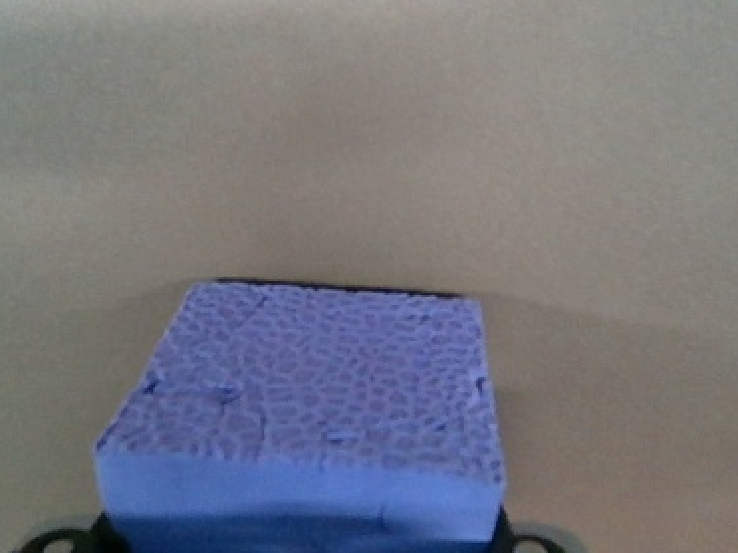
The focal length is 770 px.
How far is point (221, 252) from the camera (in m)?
0.165
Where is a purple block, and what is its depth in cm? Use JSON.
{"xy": [300, 464], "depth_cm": 11.2}
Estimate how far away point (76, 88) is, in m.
0.154
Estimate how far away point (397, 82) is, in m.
0.151
